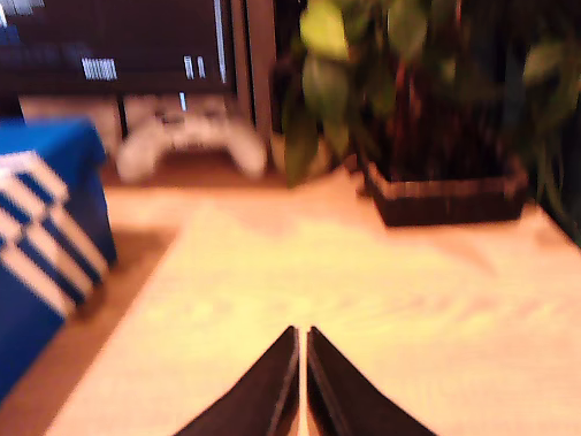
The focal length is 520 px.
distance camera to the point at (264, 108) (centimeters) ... 58.2
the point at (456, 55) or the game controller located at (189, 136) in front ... point at (456, 55)
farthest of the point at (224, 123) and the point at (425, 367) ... point at (224, 123)
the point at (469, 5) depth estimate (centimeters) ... 37.4
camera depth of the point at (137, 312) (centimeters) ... 36.7
